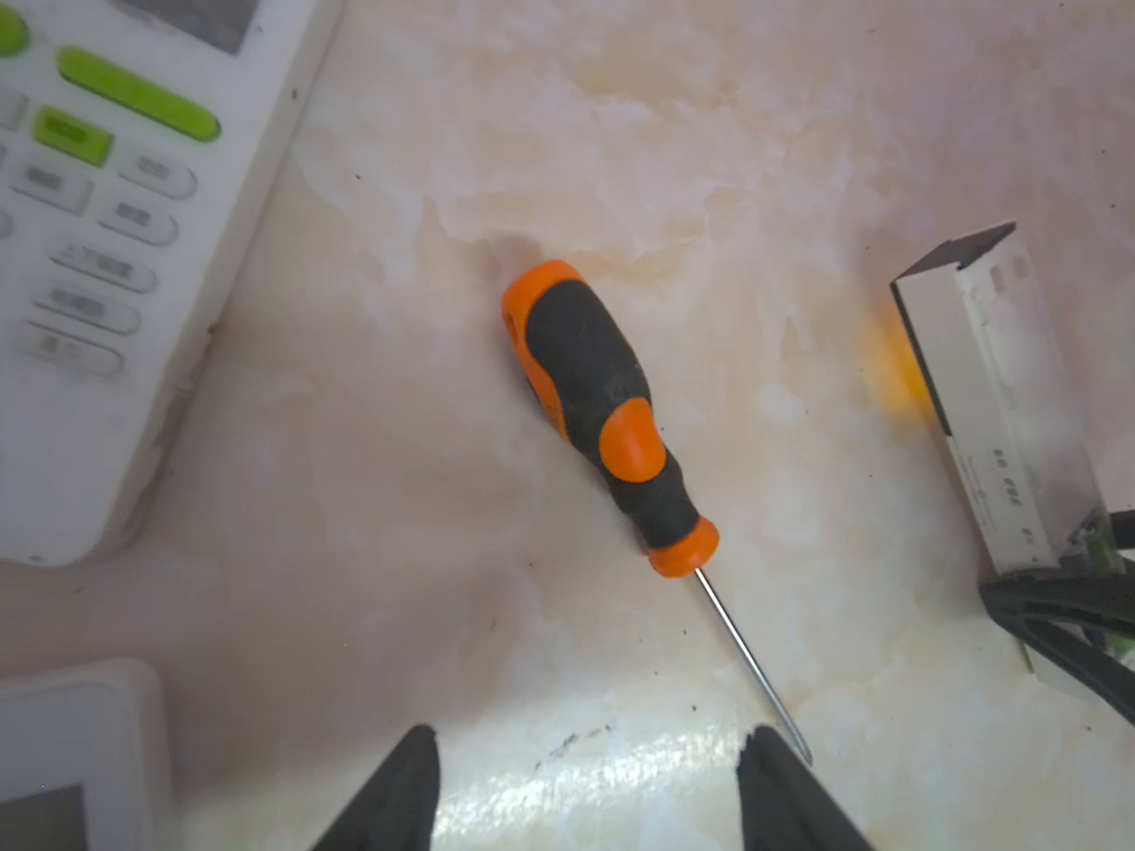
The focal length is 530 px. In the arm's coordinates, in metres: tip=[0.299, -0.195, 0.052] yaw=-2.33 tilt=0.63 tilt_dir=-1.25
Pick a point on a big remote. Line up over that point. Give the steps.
Big remote: pixel (32, 254)
Where the gripper would land: (526, 682)
Gap right in the picture ≈ -0.096 m
Gap up in the picture ≈ 0.085 m
Picture right, in the arm's axes = (cos(yaw), sin(yaw)) = (cos(-2.33), sin(-2.33)) = (-0.688, -0.725)
Picture up, in the arm's axes = (-sin(yaw), cos(yaw)) = (0.725, -0.688)
Move = gap right × picture right + gap up × picture up = -0.096 × (-0.688, -0.725) + 0.085 × (0.725, -0.688) = (0.128, 0.011) m
Goal = tip + move = (0.299, -0.195) + (0.128, 0.011) = (0.427, -0.184) m
Length of the move = √(0.128² + 0.011²) = 0.128 m
Lined up to begin with (within 0.02 m)? 0.128 ≥ 0.02, so no
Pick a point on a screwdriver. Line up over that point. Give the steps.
Screwdriver: pixel (597, 402)
Where the gripper would land: (526, 682)
Gap right in the picture ≈ 0.009 m
Gap up in the picture ≈ 0.064 m
Picture right, in the arm's axes = (cos(yaw), sin(yaw)) = (cos(-2.33), sin(-2.33)) = (-0.688, -0.725)
Picture up, in the arm's axes = (-sin(yaw), cos(yaw)) = (0.725, -0.688)
Move = gap right × picture right + gap up × picture up = 0.009 × (-0.688, -0.725) + 0.064 × (0.725, -0.688) = (0.040, -0.051) m
Goal = tip + move = (0.299, -0.195) + (0.040, -0.051) = (0.339, -0.246) m
Length of the move = √(0.040² + (-0.051)²) = 0.065 m
Lined up to begin with (within 0.02 m)? 0.065 ≥ 0.02, so no
